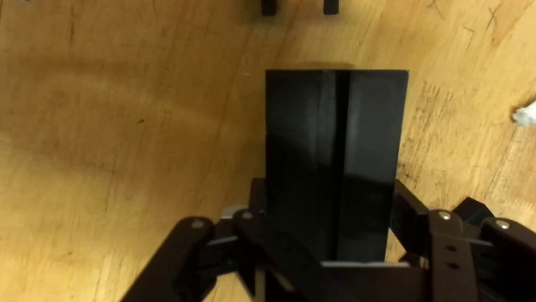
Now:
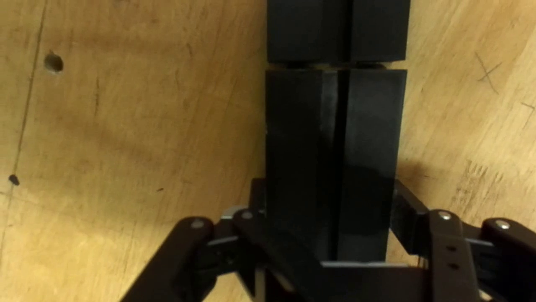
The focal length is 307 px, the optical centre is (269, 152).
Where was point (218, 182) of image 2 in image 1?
[199, 111]
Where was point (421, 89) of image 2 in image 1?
[380, 15]
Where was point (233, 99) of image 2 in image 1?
[210, 26]
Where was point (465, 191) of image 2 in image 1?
[424, 110]
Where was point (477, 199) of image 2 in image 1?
[434, 117]
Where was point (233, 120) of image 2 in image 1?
[211, 47]
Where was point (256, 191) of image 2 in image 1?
on the gripper
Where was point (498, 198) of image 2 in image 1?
[451, 115]
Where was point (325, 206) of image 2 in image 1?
moved
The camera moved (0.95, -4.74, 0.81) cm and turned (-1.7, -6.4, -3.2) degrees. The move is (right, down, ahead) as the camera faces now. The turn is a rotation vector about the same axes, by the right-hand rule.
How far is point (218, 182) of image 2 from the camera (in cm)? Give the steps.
Match in image 1: (199, 111)
Lens distortion: small
Corrected for the turn = (199, 111) rotated by (1.7, 6.4, 3.2) degrees = (237, 100)
Disparity in y = 100 - 182 = -82 px
Pixels from centre = 100 - 152 = -52 px
Depth = (focal length × move down - pixels from centre × move ahead) / disparity = (307 × (-4.74) - (-52) × 0.81) / (-82) = (-1455.18 - (-42.12)) / (-82) = -1413.06 / (-82) = 17.2 cm
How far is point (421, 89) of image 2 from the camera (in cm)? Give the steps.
Match in image 1: (380, 15)
Lens distortion: small
Corrected for the turn = (380, 15) rotated by (1.7, 6.4, 3.2) degrees = (431, 4)
Disparity in y = 4 - 89 = -85 px
Pixels from centre = 4 - 152 = -148 px
Depth = (focal length × move down - pixels from centre × move ahead) / disparity = (307 × (-4.74) - (-148) × 0.81) / (-85) = (-1455.18 - (-119.88)) / (-85) = -1335.3 / (-85) = 15.7 cm
